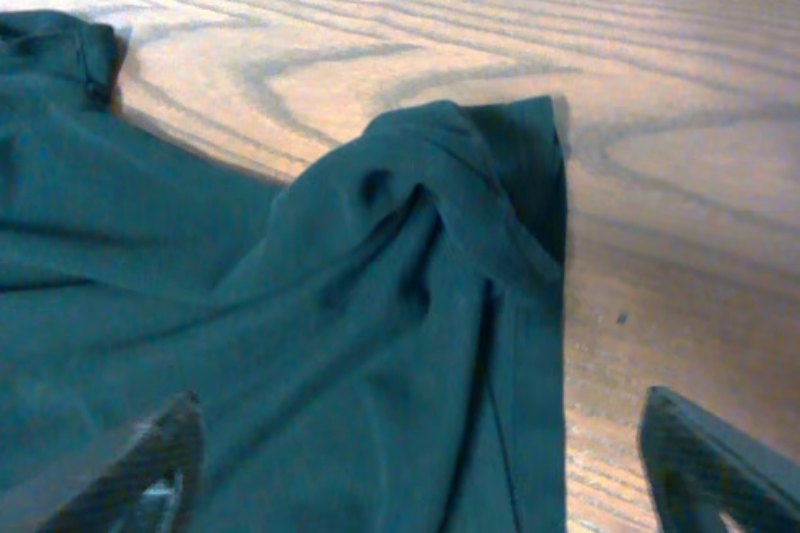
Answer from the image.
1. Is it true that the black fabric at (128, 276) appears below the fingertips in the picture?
No.
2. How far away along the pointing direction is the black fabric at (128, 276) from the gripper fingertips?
6.9 inches from the fingertips.
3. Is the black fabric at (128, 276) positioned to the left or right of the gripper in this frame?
From what I can see, left.
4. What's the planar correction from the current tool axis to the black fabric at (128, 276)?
Shift 6.2 inches to the left and 2.6 inches down.
